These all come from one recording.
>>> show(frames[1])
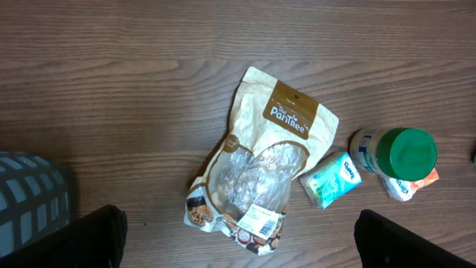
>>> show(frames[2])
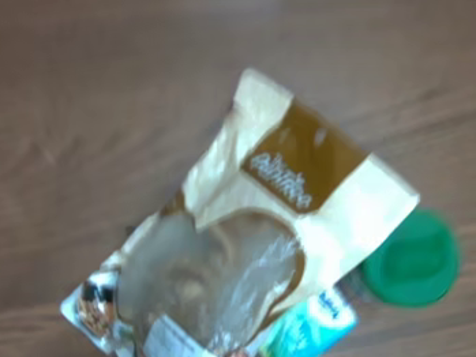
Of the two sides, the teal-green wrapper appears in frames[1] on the right.
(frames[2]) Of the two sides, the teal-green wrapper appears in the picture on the right.
